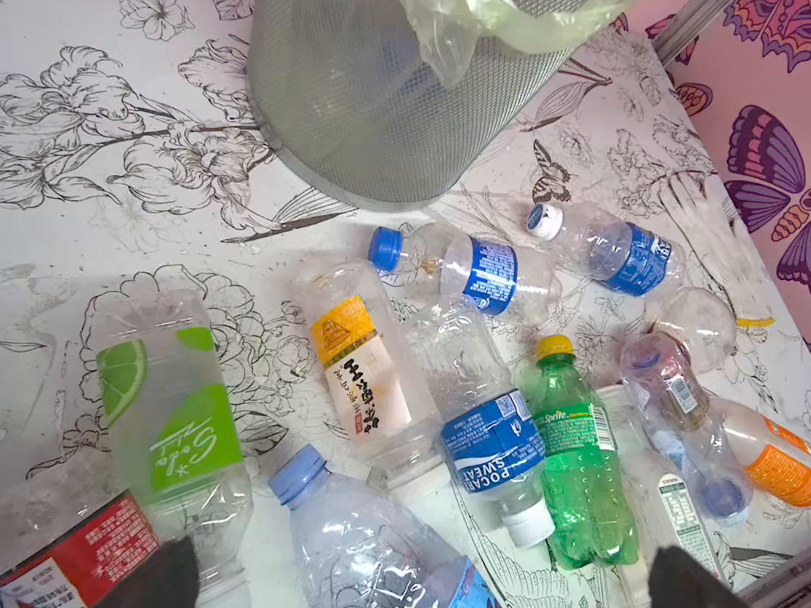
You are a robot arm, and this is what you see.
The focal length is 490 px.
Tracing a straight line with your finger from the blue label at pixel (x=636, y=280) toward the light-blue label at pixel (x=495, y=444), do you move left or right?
Left.

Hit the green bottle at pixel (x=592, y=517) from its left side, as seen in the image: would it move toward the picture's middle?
No.

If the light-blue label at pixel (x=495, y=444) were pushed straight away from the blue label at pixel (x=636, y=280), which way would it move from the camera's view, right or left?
Left.

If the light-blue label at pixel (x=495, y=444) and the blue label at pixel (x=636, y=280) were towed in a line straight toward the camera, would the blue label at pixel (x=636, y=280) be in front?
No.

